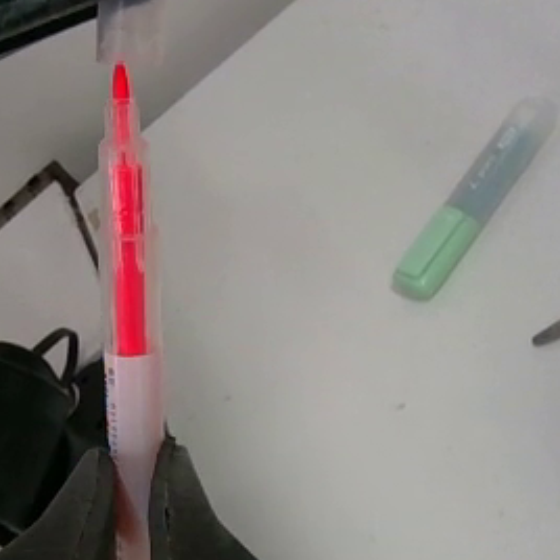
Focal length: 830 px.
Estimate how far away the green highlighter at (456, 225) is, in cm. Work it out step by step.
True span ≈ 12.5 cm
Edge pixels: (404, 296), (550, 100)
Span in pixels = √((550 − 404)² + (296 − 100)²) = 244 px
Distance from the camera = focal length × true span / span in pixels = 830 × 12.5 / 244 = 42.5 cm
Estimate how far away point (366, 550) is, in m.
0.371
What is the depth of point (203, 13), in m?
0.623
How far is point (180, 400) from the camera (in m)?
0.482
